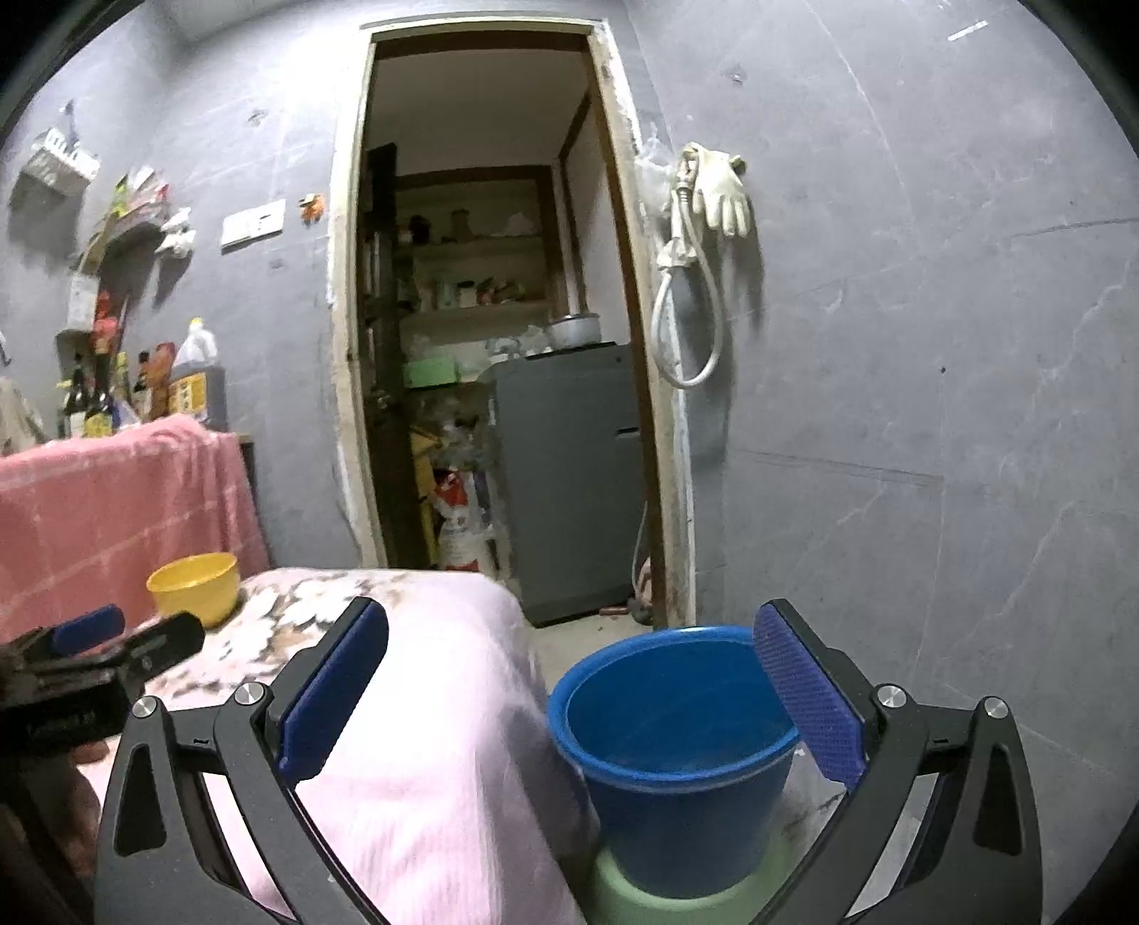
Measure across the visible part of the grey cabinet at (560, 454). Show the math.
Actual size: about 83.7 cm
Opposite edges: (549, 353), (578, 616)
Size in the image = sqrt((578 - 549)^2 + (616 - 353)^2) = 265 px
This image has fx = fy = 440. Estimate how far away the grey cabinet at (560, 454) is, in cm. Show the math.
Depth = focal length * actual size / size in the image = 440 * 83.7 / 265 = 139.0 cm
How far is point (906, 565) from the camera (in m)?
0.49
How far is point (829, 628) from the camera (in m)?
0.66
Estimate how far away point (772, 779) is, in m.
0.27
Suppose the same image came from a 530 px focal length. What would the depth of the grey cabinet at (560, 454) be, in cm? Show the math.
Depth = focal length * actual size / size in the image = 530 * 83.7 / 265 = 167.4 cm
